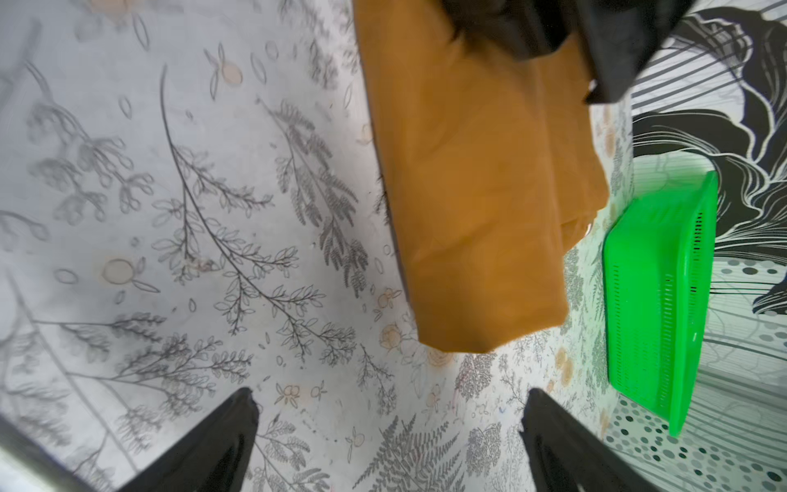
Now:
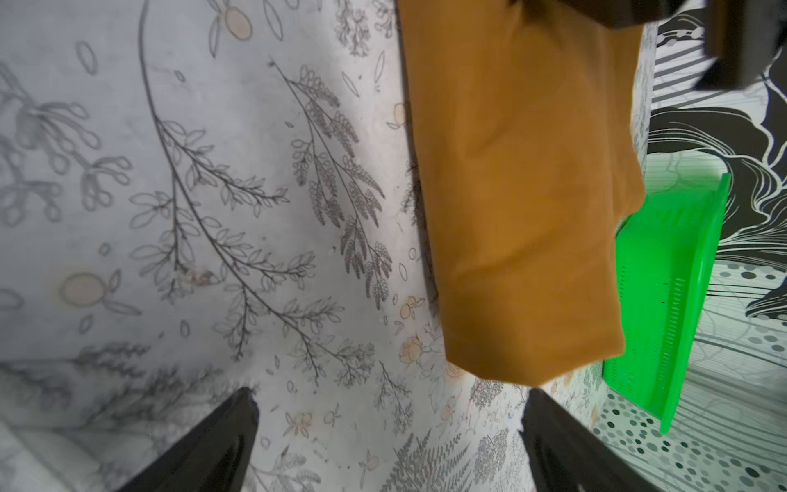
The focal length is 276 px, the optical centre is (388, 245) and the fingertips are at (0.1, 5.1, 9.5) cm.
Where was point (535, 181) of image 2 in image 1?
[478, 179]
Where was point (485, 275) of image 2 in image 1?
[437, 260]
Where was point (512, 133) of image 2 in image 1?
[455, 141]
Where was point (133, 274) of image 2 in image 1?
[154, 261]
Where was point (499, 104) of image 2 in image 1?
[444, 119]
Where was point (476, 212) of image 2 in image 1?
[427, 207]
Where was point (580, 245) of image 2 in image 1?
[516, 232]
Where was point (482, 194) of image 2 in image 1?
[431, 191]
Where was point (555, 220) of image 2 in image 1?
[493, 211]
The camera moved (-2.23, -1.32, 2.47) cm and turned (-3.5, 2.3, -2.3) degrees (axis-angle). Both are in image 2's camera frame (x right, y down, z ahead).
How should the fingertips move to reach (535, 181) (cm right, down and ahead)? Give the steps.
Same point in image 1: (478, 179)
Lens distortion: small
Without the rotation = (478, 179) rotated by (3.5, -2.3, 2.3) degrees = (470, 165)
Disparity in x = 470 - 535 = -65 px
Pixels from centre = 470 - 388 = 82 px
Depth = (focal length × move right - pixels from centre × move ahead) / disparity = (276 × (-2.23) - 82 × 2.47) / (-65) = (-615.48 - 202.54) / (-65) = -818.02 / (-65) = 12.6 cm
Right of the camera = (x - centre x) × depth / focal length = (535 - 388) × 12.6 / 276 = 6.7 cm
Down from the camera = (y - centre y) × depth / focal length = (181 - 245) × 12.6 / 276 = -2.9 cm
Offset = (right, down, depth) - fingertips = (6.7, -2.9, 12.6) - (0.1, 5.1, 9.5) = (6.6, -8.0, 3.1) cm
Would closing now pinch that exact spot? no
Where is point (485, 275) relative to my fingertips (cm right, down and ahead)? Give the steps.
Same point in image 1: (437, 260)
Lens distortion: small
Without the rotation = (437, 260) rotated by (3.5, -2.3, 2.3) degrees = (425, 245)
Disparity in x = 425 - 485 = -60 px
Pixels from centre = 425 - 388 = 37 px
Depth = (focal length × move right - pixels from centre × move ahead) / disparity = (276 × (-2.23) - 37 × 2.47) / (-60) = (-615.48 - 91.39) / (-60) = -706.87 / (-60) = 11.8 cm
Right of the camera = (x - centre x) × depth / focal length = (485 - 388) × 11.8 / 276 = 4.1 cm
Down from the camera = (y - centre y) × depth / focal length = (275 - 245) × 11.8 / 276 = 1.3 cm
Offset = (right, down, depth) - fingertips = (4.1, 1.3, 11.8) - (0.1, 5.1, 9.5) = (4.0, -3.8, 2.3) cm
Would closing now pinch that exact spot? no
